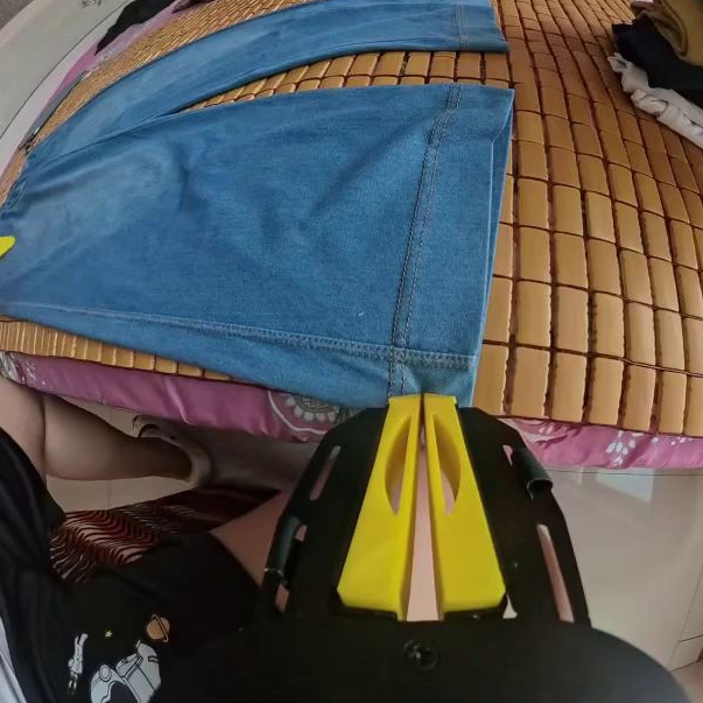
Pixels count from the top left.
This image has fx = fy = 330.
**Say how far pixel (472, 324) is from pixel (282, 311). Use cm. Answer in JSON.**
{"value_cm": 10}

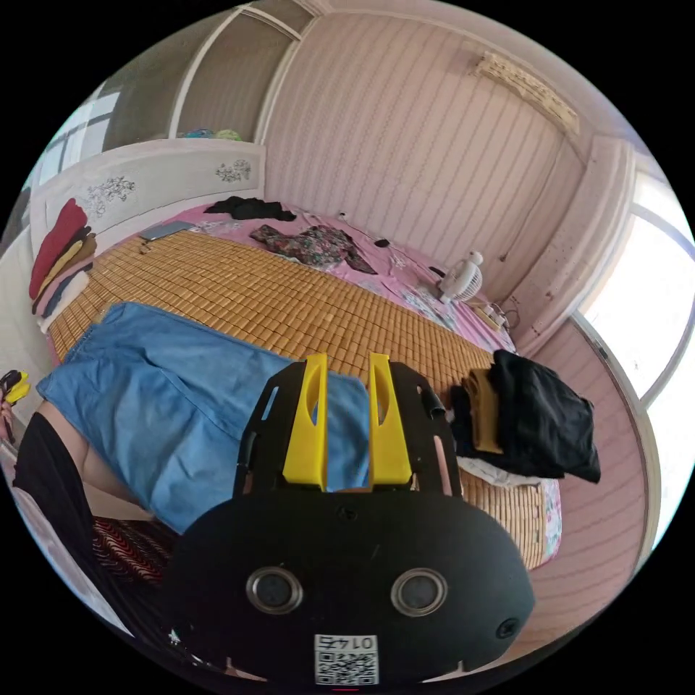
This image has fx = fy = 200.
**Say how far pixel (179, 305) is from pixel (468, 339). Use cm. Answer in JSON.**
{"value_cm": 108}

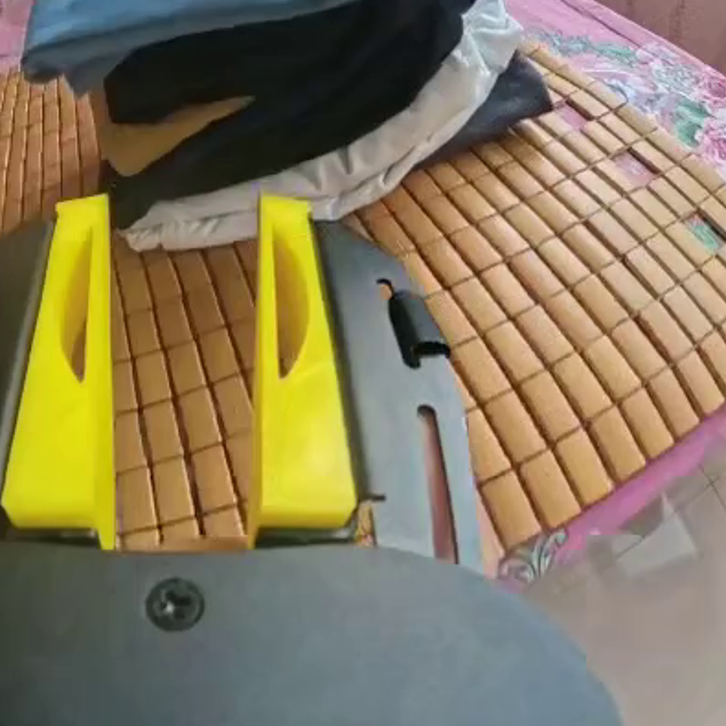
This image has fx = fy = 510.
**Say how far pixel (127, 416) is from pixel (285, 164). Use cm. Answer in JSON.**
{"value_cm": 21}

